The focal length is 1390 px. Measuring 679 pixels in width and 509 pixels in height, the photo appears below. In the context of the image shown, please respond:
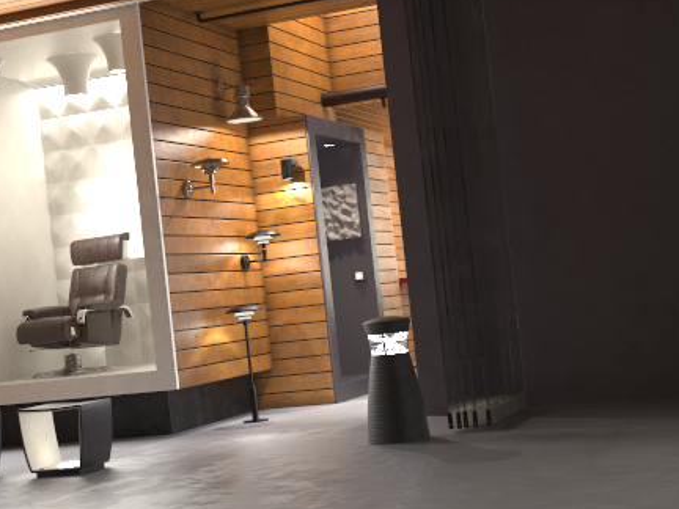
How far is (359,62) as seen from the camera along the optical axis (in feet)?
40.7

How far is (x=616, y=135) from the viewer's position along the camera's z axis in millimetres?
8689

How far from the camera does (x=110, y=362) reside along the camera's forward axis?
11.6 metres

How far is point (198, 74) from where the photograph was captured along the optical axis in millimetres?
10493

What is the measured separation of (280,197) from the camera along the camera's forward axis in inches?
439

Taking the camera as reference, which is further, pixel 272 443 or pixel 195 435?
pixel 195 435

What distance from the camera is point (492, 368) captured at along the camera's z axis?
7956 millimetres

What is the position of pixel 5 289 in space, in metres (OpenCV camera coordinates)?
(-2.65, 0.28, 11.07)

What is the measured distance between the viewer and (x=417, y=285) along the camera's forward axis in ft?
30.0

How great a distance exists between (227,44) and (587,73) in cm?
340

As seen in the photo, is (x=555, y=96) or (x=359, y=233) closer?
(x=555, y=96)

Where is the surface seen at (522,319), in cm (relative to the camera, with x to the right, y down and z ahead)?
(117, 42, 890)

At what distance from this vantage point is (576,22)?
8.77 m

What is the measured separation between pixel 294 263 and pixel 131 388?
2001 millimetres

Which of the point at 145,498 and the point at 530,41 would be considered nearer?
the point at 145,498

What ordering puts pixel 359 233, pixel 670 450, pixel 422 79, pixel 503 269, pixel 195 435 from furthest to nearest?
pixel 359 233 → pixel 195 435 → pixel 503 269 → pixel 422 79 → pixel 670 450

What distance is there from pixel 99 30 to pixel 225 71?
128 cm

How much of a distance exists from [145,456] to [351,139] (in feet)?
14.6

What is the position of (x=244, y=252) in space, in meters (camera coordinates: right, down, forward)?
(-0.75, -0.02, 10.92)

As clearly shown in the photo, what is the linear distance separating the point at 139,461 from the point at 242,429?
1472 mm

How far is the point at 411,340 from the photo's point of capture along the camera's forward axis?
638 inches

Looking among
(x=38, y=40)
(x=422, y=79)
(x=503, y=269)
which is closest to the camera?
(x=422, y=79)

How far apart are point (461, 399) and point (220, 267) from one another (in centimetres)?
311
